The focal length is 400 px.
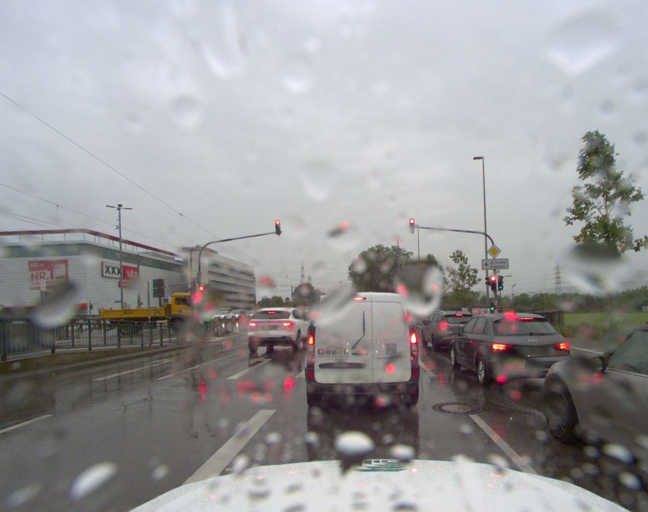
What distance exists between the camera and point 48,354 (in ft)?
36.7

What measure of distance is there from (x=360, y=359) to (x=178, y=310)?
95.1ft

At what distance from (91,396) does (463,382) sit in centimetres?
1114

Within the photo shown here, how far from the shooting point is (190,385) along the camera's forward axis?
899 inches

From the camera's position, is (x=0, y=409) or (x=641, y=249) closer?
(x=0, y=409)

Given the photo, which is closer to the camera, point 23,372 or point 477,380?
point 477,380

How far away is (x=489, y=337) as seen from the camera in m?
7.08

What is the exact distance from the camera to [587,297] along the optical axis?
19.8 metres

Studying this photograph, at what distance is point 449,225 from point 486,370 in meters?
16.9

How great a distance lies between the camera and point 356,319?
5812 mm

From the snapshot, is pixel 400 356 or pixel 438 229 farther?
pixel 438 229

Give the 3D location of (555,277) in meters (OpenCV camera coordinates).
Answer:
(12.78, 1.10, 20.78)

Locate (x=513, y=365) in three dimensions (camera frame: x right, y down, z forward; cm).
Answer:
(344, 194, 671)

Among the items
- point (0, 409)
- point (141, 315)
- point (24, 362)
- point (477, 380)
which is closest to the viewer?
point (477, 380)

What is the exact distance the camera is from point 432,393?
212 inches

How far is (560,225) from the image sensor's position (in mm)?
20739

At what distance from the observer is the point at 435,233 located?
76.4ft

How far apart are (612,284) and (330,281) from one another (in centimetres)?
1495

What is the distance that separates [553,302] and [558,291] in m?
0.69

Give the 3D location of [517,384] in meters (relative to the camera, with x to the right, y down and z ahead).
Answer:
(3.58, 2.31, 6.80)

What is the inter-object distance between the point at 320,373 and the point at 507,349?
358cm

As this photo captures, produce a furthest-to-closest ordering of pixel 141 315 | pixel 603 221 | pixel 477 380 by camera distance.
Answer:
1. pixel 141 315
2. pixel 603 221
3. pixel 477 380

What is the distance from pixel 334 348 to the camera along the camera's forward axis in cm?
578
